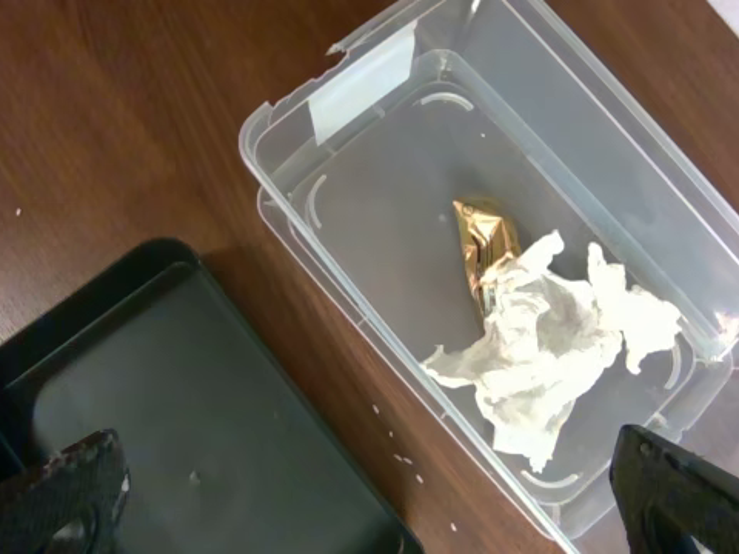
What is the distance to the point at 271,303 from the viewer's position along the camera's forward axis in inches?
13.76

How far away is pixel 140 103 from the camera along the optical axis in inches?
14.34

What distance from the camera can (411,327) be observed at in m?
0.352

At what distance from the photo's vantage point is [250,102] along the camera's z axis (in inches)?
14.52

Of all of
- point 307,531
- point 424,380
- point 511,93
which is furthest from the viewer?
point 511,93

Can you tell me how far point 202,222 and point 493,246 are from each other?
0.664ft

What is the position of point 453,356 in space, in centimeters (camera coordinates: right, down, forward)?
(5.1, 4.8, 30.3)

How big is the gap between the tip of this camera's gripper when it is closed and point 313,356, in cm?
25.5

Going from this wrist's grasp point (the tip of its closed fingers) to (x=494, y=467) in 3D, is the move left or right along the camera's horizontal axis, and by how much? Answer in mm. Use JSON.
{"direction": "right", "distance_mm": 80}

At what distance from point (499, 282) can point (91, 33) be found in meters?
0.347

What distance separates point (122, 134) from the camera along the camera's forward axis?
0.360 metres

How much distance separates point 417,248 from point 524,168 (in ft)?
0.332

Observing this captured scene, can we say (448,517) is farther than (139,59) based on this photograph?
No

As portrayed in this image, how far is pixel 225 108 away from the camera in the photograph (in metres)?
0.367

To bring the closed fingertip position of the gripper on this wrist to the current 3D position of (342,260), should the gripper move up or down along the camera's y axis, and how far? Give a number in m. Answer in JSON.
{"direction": "up", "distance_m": 0.045}

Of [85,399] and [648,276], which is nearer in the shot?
[85,399]

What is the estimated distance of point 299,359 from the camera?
345 mm

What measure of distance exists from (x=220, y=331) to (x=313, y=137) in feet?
0.474

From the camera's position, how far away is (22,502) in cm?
6.9

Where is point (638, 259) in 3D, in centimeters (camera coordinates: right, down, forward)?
(19.5, -1.3, 36.0)

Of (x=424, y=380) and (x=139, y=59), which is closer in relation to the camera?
(x=424, y=380)

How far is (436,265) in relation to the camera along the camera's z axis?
359mm

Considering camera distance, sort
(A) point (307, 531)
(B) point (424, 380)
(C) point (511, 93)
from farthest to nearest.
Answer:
(C) point (511, 93) → (A) point (307, 531) → (B) point (424, 380)

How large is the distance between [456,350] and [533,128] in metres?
0.171

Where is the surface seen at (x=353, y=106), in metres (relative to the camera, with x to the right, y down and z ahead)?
(-0.011, -0.112, 0.329)

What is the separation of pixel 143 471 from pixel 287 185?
0.702ft

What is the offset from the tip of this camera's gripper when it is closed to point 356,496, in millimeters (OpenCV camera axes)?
(-9, 112, 237)
